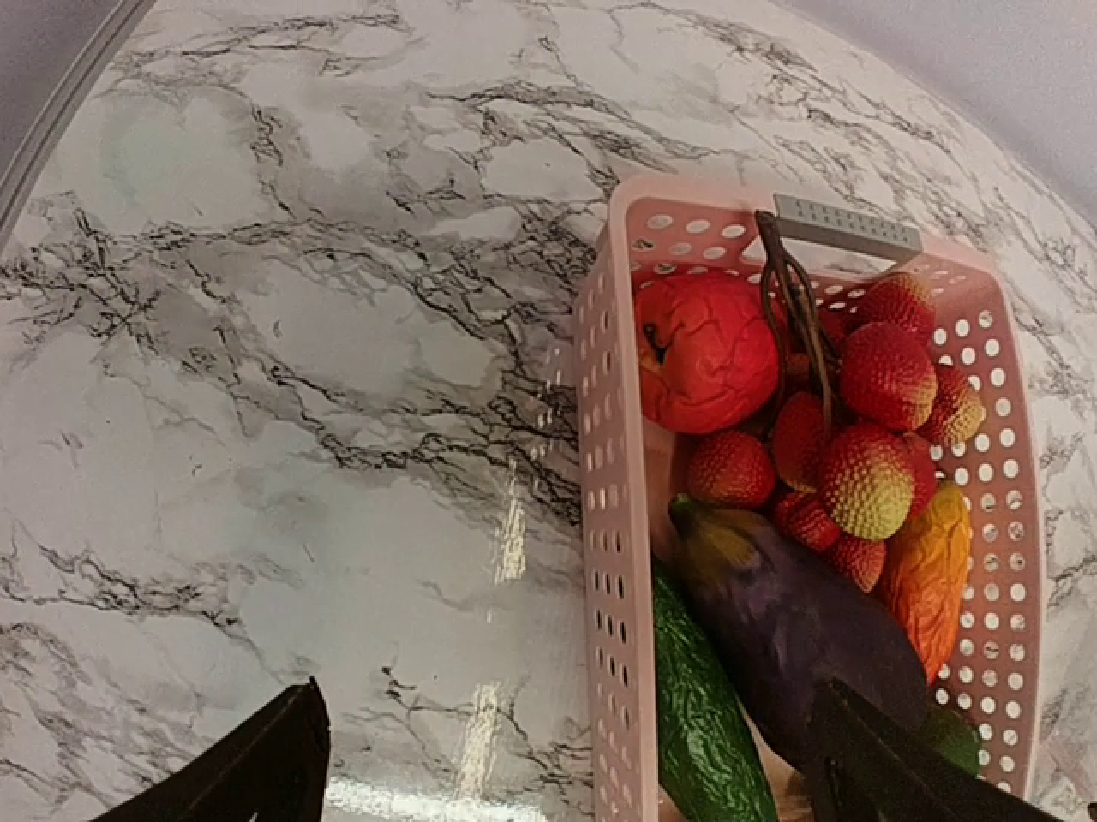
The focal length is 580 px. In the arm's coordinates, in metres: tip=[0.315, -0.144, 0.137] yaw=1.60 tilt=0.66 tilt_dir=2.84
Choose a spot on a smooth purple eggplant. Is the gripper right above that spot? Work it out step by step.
Smooth purple eggplant: at (797, 625)
Going straight down, the gripper lands at: (484, 619)
Error right in the image: about 0.103 m
Error up in the image: about -0.002 m
Image right, in the arm's axes = (cos(yaw), sin(yaw)) = (cos(1.60), sin(1.60)) = (-0.029, 1.000)
Image up, in the arm's axes = (-sin(yaw), cos(yaw)) = (-1.000, -0.029)
Move = error right * image right + error up * image up = 0.103 * (-0.029, 1.000) + (-0.002) * (-1.000, -0.029) = (-0.001, 0.103) m
Goal = tip + move = (0.315, -0.144) + (-0.001, 0.103) = (0.314, -0.041) m
Length of the move = sqrt((-0.001)^2 + 0.103^2) = 0.103 m
Lined up (within 0.02 m)? 0.103 >= 0.02, so no
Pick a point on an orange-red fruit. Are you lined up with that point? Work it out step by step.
Orange-red fruit: at (926, 574)
Going straight down, the gripper lands at: (484, 619)
Error right in the image: about 0.192 m
Error up in the image: about 0.006 m
Image right, in the arm's axes = (cos(yaw), sin(yaw)) = (cos(1.60), sin(1.60)) = (-0.029, 1.000)
Image up, in the arm's axes = (-sin(yaw), cos(yaw)) = (-1.000, -0.029)
Move = error right * image right + error up * image up = 0.192 * (-0.029, 1.000) + 0.006 * (-1.000, -0.029) = (-0.012, 0.192) m
Goal = tip + move = (0.315, -0.144) + (-0.012, 0.192) = (0.303, 0.048) m
Length of the move = sqrt((-0.012)^2 + 0.192^2) = 0.192 m
Lined up (within 0.02 m)? 0.192 >= 0.02, so no
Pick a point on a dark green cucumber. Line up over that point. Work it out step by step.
Dark green cucumber: at (703, 737)
Going straight down, the gripper lands at: (484, 619)
Error right in the image: about 0.076 m
Error up in the image: about -0.045 m
Image right, in the arm's axes = (cos(yaw), sin(yaw)) = (cos(1.60), sin(1.60)) = (-0.029, 1.000)
Image up, in the arm's axes = (-sin(yaw), cos(yaw)) = (-1.000, -0.029)
Move = error right * image right + error up * image up = 0.076 * (-0.029, 1.000) + (-0.045) * (-1.000, -0.029) = (0.043, 0.077) m
Goal = tip + move = (0.315, -0.144) + (0.043, 0.077) = (0.358, -0.067) m
Length of the move = sqrt(0.043^2 + 0.077^2) = 0.088 m
Lined up before moving (within 0.02 m)? 0.088 >= 0.02, so no
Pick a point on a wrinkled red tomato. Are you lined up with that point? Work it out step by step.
Wrinkled red tomato: at (707, 351)
Going straight down, the gripper lands at: (484, 619)
Error right in the image: about 0.070 m
Error up in the image: about 0.095 m
Image right, in the arm's axes = (cos(yaw), sin(yaw)) = (cos(1.60), sin(1.60)) = (-0.029, 1.000)
Image up, in the arm's axes = (-sin(yaw), cos(yaw)) = (-1.000, -0.029)
Move = error right * image right + error up * image up = 0.070 * (-0.029, 1.000) + 0.095 * (-1.000, -0.029) = (-0.097, 0.067) m
Goal = tip + move = (0.315, -0.144) + (-0.097, 0.067) = (0.218, -0.077) m
Length of the move = sqrt((-0.097)^2 + 0.067^2) = 0.118 m
Lined up (within 0.02 m)? 0.118 >= 0.02, so no
